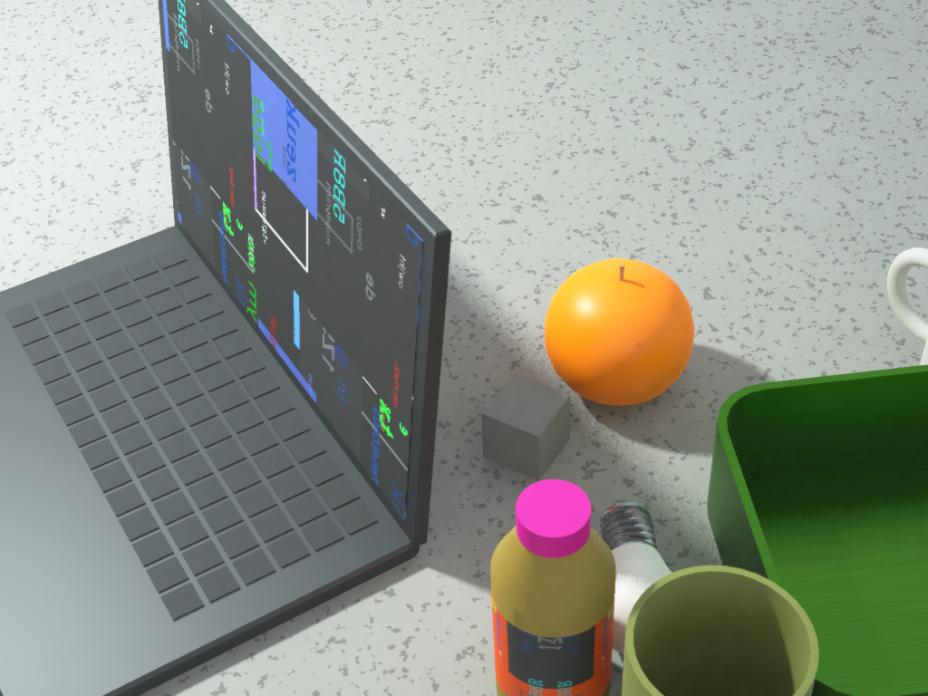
Report the depth value at the bottle seen at 553,597.
(a) 31.5 centimetres
(b) 55.9 centimetres
b
Is the block seen at 526,426 more distant from the camera than 50 centimetres?
(a) Yes
(b) No
a
quick q: the spot at pixel 10,399 under 50 centimetres from the cam?
(a) Yes
(b) No
b
Is the laptop seen at 218,388 nearer to the point the photo was taken from than the spot at pixel 52,149?
(a) No
(b) Yes
b
